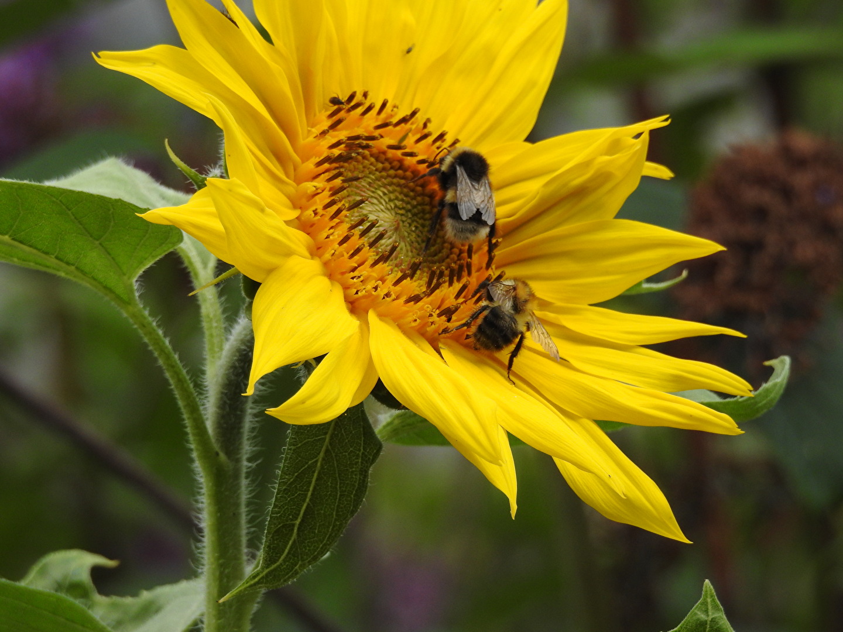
> The yellow petal @ (598, 258) width?
Around 0.014 m across.
> How far is the sunflower center disc @ (385, 216) to the bumblebee @ (507, 320)?
It's about 0.042 m.
> Could you tell me how long the sunflower center disc @ (385, 216) is in the real world?
Probably 0.047 m.
> Depth reading at the bumblebee @ (507, 320)?
Estimated at 0.243 m.
